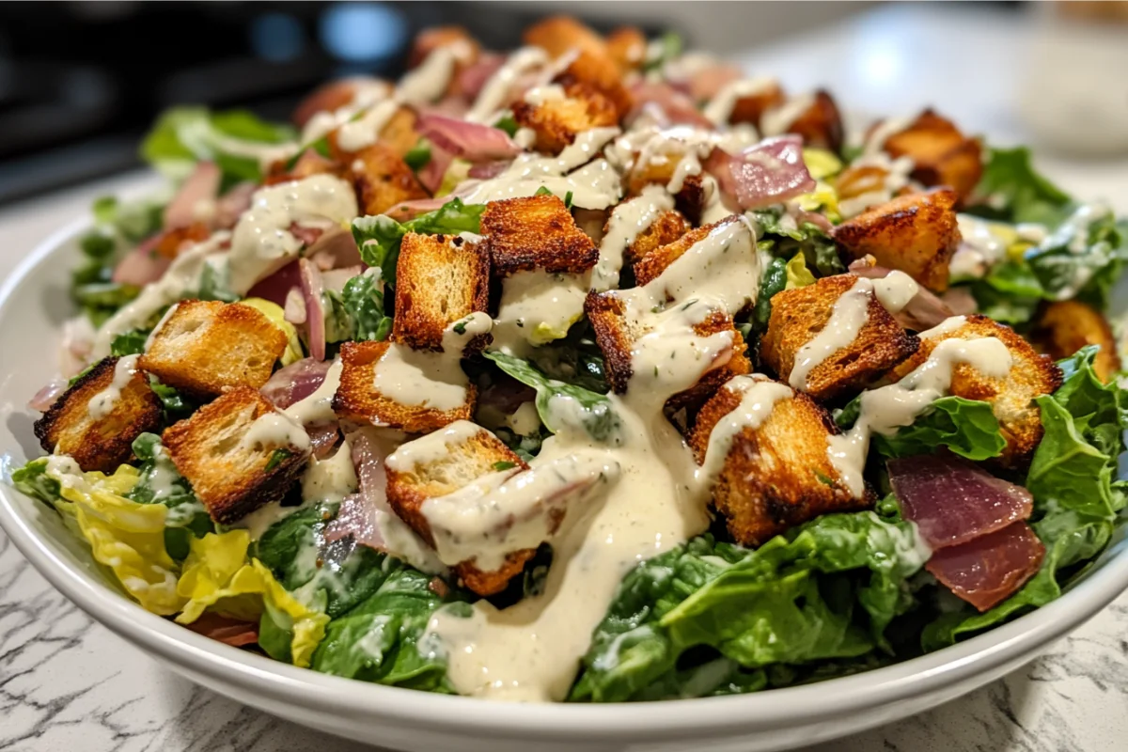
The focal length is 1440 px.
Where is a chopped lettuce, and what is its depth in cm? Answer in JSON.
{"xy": [752, 606], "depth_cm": 28.7}
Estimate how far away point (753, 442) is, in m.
0.299
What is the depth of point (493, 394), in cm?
33.4
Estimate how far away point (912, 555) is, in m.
0.293
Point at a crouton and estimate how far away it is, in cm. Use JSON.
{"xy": [773, 465], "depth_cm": 29.5}
